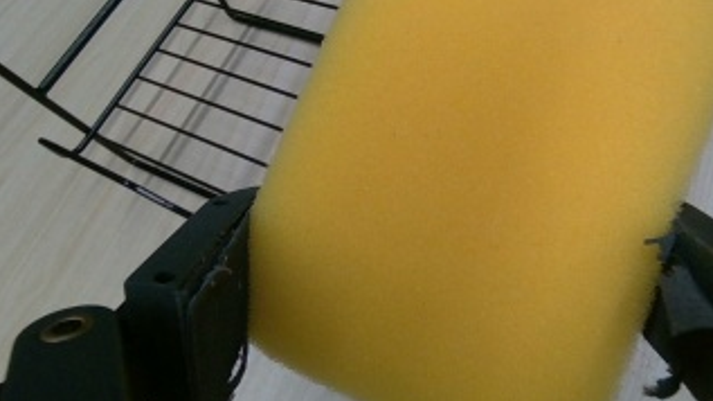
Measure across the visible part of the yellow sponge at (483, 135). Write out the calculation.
Real size ≈ 6.5 cm
Edges: (316, 74), (675, 206)
Size in the image = sqrt((675 - 316)^2 + (206 - 74)^2) = 382 px
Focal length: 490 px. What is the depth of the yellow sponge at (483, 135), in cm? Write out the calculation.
Depth = focal length * real size / size in the image = 490 * 6.5 / 382 = 8.3 cm
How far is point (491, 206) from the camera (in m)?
0.08
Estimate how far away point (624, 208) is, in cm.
7.7
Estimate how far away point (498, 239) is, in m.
0.08
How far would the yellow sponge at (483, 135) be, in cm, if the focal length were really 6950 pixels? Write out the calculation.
Depth = focal length * real size / size in the image = 6950 * 6.5 / 382 = 118.3 cm
